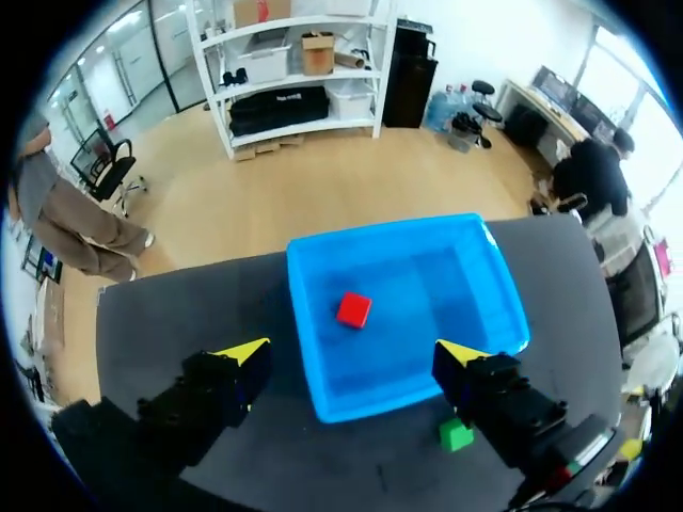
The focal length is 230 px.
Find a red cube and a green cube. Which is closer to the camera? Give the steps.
Red cube: pixel (353, 309), depth ≈ 22.1 cm
Green cube: pixel (455, 434), depth ≈ 16.8 cm
Compare the depths: 16.8 < 22.1
Closer to the camera: green cube
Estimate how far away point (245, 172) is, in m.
1.315
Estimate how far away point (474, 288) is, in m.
0.263
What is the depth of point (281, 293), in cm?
26.1
